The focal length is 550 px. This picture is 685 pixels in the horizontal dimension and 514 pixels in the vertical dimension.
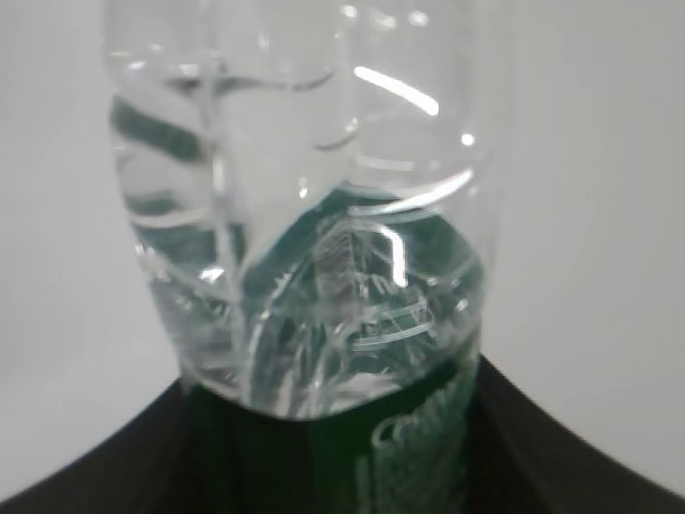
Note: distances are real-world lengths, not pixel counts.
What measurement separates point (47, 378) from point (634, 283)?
0.253 metres

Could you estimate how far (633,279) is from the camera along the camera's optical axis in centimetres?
24.8

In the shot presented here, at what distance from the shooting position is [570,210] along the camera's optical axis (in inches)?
9.66

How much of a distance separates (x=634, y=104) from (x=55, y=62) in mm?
246

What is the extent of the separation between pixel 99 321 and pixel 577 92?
22.7cm

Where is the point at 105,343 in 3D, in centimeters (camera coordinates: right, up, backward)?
(-9.8, -3.6, -23.0)

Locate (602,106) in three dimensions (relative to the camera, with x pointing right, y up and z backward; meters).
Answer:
(0.115, 0.067, -0.244)

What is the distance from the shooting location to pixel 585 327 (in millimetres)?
247

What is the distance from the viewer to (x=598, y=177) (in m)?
0.246

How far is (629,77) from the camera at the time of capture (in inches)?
9.60

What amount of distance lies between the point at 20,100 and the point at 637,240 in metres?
0.266

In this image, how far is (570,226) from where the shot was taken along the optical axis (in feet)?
0.806

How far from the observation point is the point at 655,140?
0.246m

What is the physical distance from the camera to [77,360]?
0.750ft

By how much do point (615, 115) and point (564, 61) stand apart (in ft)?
0.109

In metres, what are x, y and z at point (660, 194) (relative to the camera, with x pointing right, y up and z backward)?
(0.141, 0.028, -0.247)

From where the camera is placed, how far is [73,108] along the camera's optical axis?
223mm

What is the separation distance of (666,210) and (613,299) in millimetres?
46
